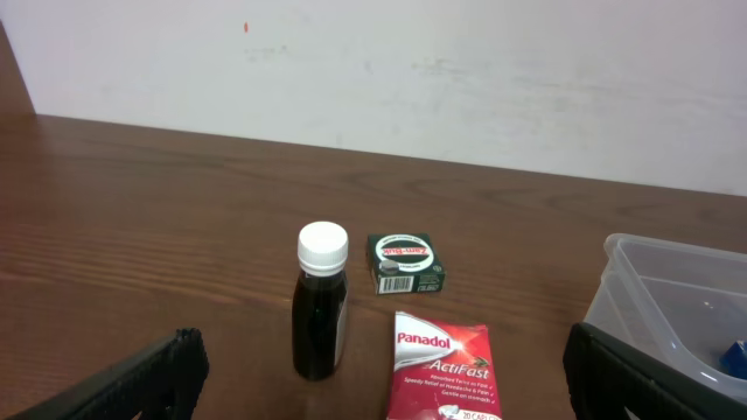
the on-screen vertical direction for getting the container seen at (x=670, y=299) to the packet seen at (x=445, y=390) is down
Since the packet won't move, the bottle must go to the right in the image to meet it.
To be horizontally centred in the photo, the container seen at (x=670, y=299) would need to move left.
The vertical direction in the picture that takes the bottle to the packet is down.
